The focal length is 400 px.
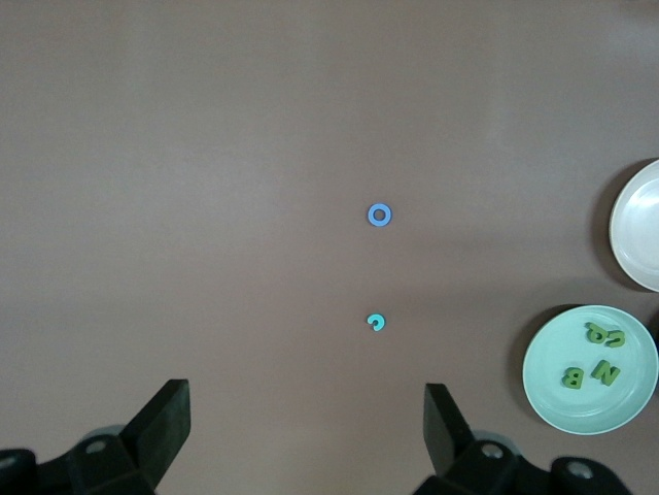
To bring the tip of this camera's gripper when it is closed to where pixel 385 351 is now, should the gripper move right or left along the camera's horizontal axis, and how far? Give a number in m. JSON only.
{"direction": "right", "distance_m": 0.091}

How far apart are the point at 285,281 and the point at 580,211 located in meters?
0.45

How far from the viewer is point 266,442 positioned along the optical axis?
625 millimetres

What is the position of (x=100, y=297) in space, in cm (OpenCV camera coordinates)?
(-35.3, 6.9, 60.3)

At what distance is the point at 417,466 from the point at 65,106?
0.76 metres

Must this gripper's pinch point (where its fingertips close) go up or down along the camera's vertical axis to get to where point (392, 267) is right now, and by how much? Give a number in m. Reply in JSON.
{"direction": "up", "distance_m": 0.039}

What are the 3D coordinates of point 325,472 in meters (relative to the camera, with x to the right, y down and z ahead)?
(-0.011, 0.350, 0.629)

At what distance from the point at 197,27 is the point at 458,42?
1.217ft

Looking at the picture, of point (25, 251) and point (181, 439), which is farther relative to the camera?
point (25, 251)

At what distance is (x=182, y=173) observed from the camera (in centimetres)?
58.2

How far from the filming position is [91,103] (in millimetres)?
573

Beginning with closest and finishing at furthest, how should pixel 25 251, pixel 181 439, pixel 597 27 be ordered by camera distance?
pixel 181 439 → pixel 597 27 → pixel 25 251

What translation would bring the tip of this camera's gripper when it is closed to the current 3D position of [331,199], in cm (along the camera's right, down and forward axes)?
(0.8, -13.9, 42.1)

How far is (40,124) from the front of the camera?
22.70 inches

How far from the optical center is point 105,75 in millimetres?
569

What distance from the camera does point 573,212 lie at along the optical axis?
0.58 metres

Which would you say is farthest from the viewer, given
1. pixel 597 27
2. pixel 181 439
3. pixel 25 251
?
pixel 25 251

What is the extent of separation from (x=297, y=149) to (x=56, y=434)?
58.6 cm

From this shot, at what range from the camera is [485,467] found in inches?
3.86

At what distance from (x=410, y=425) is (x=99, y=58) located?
71.4 centimetres

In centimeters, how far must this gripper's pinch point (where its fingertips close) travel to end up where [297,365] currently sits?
46.3

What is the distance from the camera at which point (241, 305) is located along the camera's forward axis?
0.60 m

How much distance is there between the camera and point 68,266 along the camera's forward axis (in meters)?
0.60

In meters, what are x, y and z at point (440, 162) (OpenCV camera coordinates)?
(0.156, -0.130, 0.578)

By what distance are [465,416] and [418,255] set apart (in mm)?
264

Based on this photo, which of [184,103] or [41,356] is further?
[41,356]
